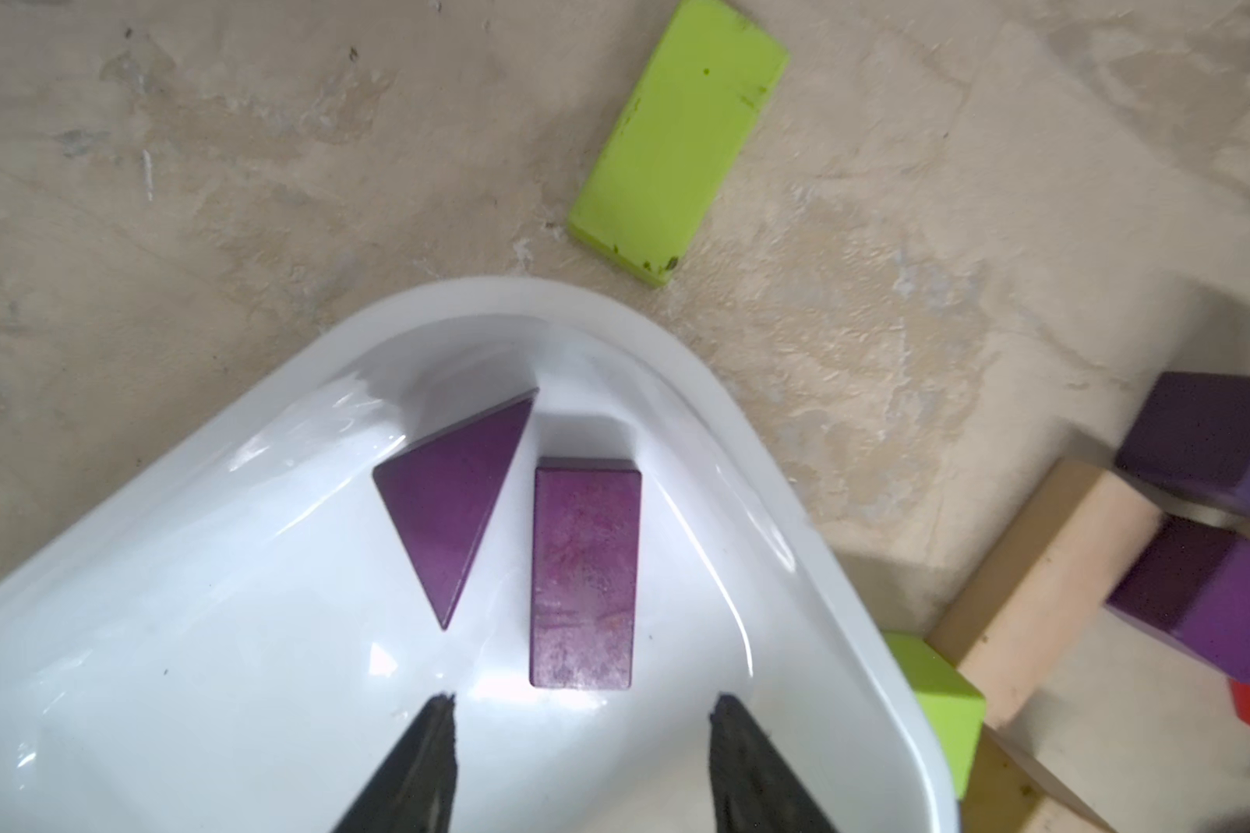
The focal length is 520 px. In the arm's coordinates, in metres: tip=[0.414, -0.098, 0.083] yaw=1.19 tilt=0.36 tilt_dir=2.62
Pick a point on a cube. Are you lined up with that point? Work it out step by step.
Cube: at (1205, 593)
Spot straight below the gripper: (577, 601)
Error right in the picture ~ 0.161 m
Error up in the picture ~ 0.003 m
Picture right, in the arm's axes = (cos(yaw), sin(yaw)) = (cos(1.19), sin(1.19)) = (0.372, 0.928)
Picture up, in the arm's axes = (-sin(yaw), cos(yaw)) = (-0.928, 0.372)
Move = error right * picture right + error up * picture up = 0.161 * (0.372, 0.928) + 0.003 * (-0.928, 0.372) = (0.057, 0.151) m
Goal = tip + move = (0.414, -0.098) + (0.057, 0.151) = (0.471, 0.053) m
Distance to move = sqrt(0.057**2 + 0.151**2) = 0.161 m
Lined up (within 0.02 m)? 0.161 >= 0.02, so no
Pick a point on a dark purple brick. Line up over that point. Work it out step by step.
Dark purple brick: at (587, 508)
Spot straight below the gripper: (577, 601)
Error right in the picture ~ 0.003 m
Error up in the picture ~ 0.024 m
Picture right, in the arm's axes = (cos(yaw), sin(yaw)) = (cos(1.19), sin(1.19)) = (0.372, 0.928)
Picture up, in the arm's axes = (-sin(yaw), cos(yaw)) = (-0.928, 0.372)
Move = error right * picture right + error up * picture up = 0.003 * (0.372, 0.928) + 0.024 * (-0.928, 0.372) = (-0.021, 0.012) m
Goal = tip + move = (0.414, -0.098) + (-0.021, 0.012) = (0.393, -0.086) m
Distance to move = sqrt((-0.021)**2 + 0.012**2) = 0.024 m
Lined up before the move (within 0.02 m)? 0.024 >= 0.02, so no
